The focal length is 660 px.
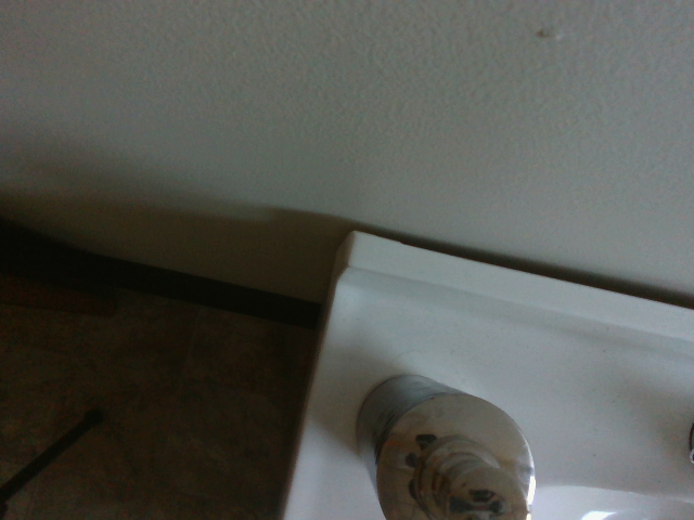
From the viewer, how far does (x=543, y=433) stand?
386mm

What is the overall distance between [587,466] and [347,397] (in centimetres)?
14.8

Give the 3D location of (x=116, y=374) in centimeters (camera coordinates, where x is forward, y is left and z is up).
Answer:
(112.6, 39.4, -20.5)

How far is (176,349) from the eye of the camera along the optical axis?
1135mm

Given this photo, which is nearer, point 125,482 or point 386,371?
point 386,371

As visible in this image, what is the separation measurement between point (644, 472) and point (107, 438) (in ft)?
3.106

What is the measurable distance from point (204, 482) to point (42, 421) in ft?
0.951

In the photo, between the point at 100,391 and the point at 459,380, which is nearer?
the point at 459,380

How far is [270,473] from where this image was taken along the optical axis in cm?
113.1

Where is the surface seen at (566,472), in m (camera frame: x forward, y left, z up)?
(0.389, -0.128, -0.129)

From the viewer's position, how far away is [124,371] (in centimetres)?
112.7

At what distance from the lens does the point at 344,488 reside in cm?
37.1

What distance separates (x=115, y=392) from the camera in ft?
3.686

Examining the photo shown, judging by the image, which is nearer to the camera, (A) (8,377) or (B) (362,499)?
(B) (362,499)

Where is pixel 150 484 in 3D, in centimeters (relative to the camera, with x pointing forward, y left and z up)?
(111.6, 33.3, -38.9)

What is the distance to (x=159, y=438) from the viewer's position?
112.1cm

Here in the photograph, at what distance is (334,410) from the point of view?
14.61 inches

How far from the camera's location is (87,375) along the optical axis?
1124mm

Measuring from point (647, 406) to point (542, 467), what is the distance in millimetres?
72

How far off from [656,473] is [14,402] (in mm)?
1045

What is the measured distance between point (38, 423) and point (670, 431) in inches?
40.59
